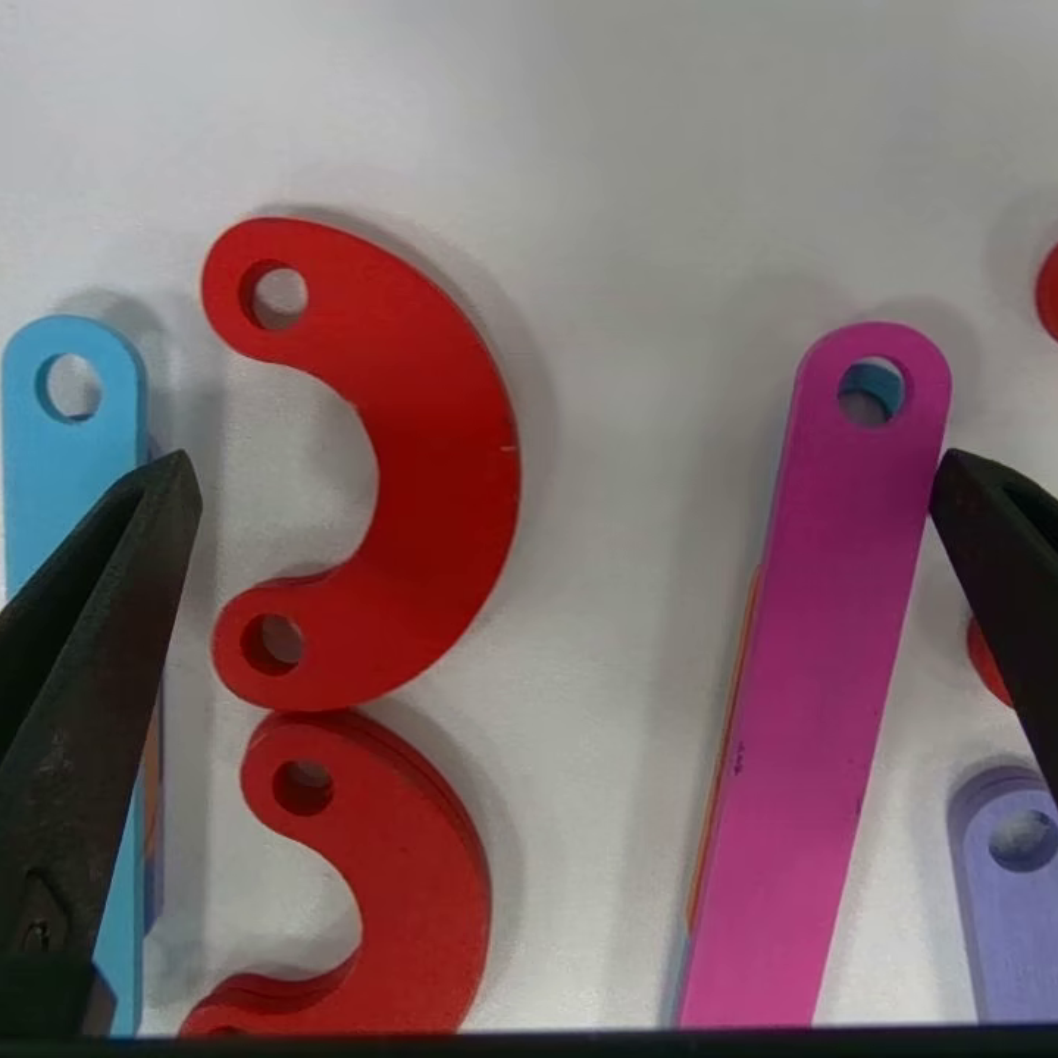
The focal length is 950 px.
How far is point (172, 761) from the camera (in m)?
0.15
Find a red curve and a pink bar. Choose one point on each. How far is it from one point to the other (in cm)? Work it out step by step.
Red curve: pixel (394, 469), depth ≈ 13.4 cm
Pink bar: pixel (819, 661), depth ≈ 13.4 cm
Difference across the image ≈ 6.6 cm
Depth difference = 13.4 − 13.4 = 0.0 cm
Straight-line distance = √(difference across the image² + depth difference²) = √(6.6² + 0.0²) = 6.6 cm
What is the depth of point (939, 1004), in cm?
15.2
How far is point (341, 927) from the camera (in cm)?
15.7
